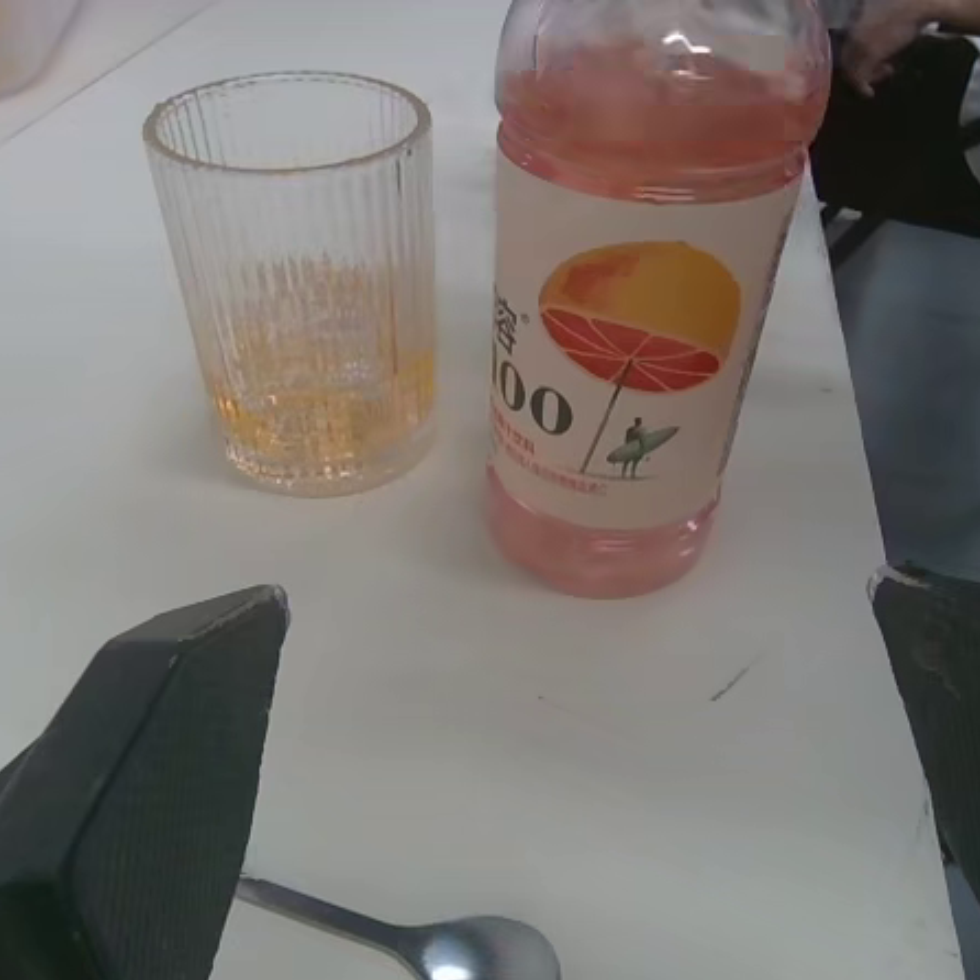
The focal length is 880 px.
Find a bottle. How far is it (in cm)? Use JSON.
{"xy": [662, 119], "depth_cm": 15.4}
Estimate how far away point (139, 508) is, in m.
0.256
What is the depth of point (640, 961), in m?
0.166
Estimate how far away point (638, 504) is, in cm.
20.9
